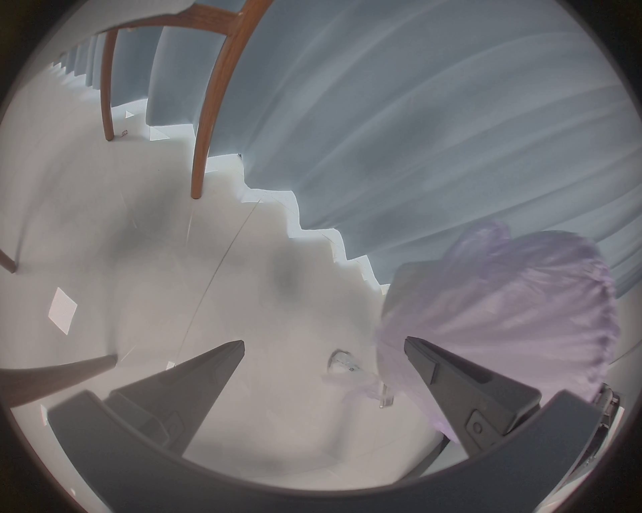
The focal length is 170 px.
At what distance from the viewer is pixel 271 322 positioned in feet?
1.380

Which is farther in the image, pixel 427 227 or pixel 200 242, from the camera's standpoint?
pixel 427 227

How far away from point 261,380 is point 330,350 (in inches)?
9.31

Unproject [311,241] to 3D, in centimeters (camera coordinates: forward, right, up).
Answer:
(59.0, -3.1, 5.2)

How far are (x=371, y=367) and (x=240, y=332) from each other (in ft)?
1.773

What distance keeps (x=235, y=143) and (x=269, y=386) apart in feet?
2.088

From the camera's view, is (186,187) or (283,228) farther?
(283,228)

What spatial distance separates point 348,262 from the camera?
69.5 centimetres

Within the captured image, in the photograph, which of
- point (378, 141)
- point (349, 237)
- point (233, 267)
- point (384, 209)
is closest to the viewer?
point (378, 141)

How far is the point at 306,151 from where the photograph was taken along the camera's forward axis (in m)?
0.366

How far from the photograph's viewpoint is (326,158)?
41.2 cm

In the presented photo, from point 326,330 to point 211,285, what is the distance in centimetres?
36.5

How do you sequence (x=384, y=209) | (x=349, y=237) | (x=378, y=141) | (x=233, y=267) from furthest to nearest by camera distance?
(x=349, y=237)
(x=384, y=209)
(x=233, y=267)
(x=378, y=141)

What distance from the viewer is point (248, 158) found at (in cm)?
37.9

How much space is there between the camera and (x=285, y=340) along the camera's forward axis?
430mm

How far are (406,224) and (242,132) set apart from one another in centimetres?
50.9

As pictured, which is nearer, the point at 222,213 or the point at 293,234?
the point at 222,213

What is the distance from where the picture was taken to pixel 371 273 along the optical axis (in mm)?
780

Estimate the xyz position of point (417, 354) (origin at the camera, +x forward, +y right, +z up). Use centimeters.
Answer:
(7.6, 5.0, -5.1)

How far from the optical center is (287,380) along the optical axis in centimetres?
39.7

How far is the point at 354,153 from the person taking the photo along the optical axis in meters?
0.363

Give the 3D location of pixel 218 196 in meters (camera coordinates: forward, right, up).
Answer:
(0.404, -0.271, 0.161)

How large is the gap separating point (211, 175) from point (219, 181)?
31 millimetres
